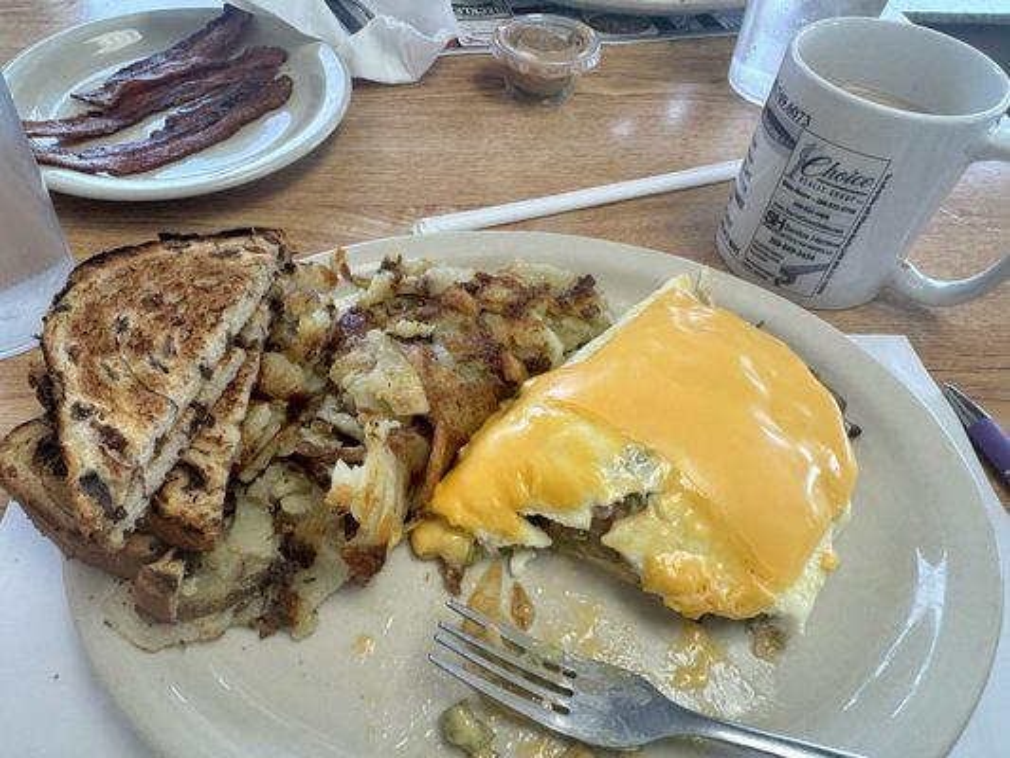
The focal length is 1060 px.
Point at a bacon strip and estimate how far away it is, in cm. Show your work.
Location: (158, 97)
Edges: (29, 135), (287, 54)
Size in pixels = √((287 - 29)² + (135 - 54)²) = 270 px
Actual size ≈ 13.6 cm
Distance from the camera = focal length · actual size / size in pixels = 1060 · 13.6 / 270 = 53.4 cm
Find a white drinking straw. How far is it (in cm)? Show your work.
Location: (577, 199)
Edges: (414, 230), (736, 169)
Size in pixels = √((736 - 414)² + (230 - 169)²) = 328 px
Actual size ≈ 15.6 cm
Distance from the camera = focal length · actual size / size in pixels = 1060 · 15.6 / 328 = 50.4 cm
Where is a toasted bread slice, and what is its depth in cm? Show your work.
Location: (144, 359)
Edges: (72, 503), (205, 237)
Size in pixels = √((205 - 72)² + (503 - 237)²) = 297 px
Actual size ≈ 10.2 cm
Distance from the camera = focal length · actual size / size in pixels = 1060 · 10.2 / 297 = 36.4 cm
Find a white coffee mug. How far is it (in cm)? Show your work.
Location: (865, 162)
Edges: (777, 290), (948, 36)
Size in pixels = √((948 - 777)² + (290 - 36)²) = 306 px
Actual size ≈ 12.3 cm
Distance from the camera = focal length · actual size / size in pixels = 1060 · 12.3 / 306 = 42.6 cm
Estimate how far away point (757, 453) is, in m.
0.360
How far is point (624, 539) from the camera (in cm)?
35.3
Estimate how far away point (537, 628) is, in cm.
35.3
